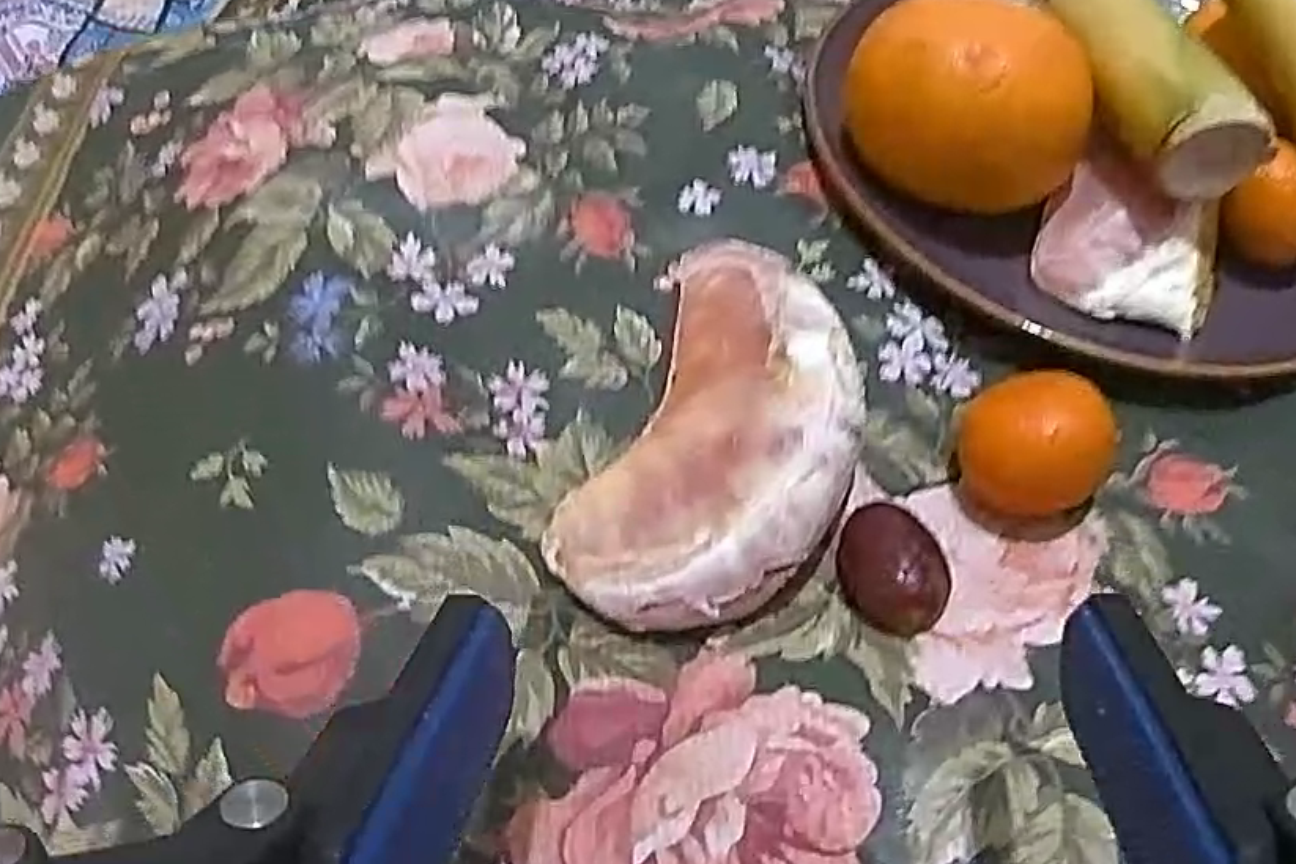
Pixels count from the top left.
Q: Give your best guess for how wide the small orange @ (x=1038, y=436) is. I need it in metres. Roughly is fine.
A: 0.03 m
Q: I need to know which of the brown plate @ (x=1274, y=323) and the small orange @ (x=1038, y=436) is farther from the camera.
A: the brown plate
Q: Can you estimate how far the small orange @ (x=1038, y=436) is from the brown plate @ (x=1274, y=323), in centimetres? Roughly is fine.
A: 10 cm
